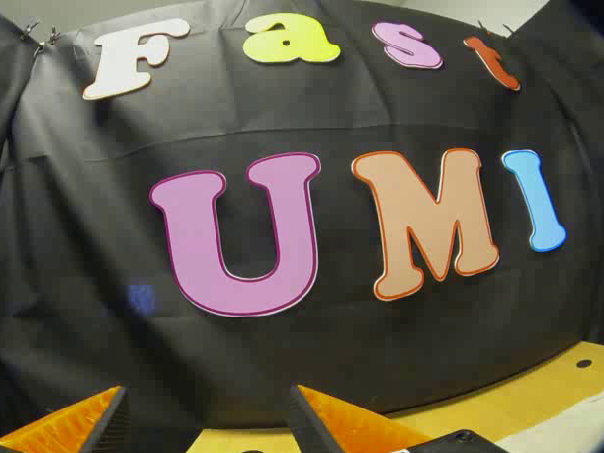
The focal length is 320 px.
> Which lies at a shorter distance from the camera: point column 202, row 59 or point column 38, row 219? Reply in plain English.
Going with point column 38, row 219.
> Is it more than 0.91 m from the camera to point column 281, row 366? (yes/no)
No
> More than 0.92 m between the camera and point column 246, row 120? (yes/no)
No
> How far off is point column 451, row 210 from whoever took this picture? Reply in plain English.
0.590 m, roughly.
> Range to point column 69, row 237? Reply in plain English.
Close to 0.520 m.
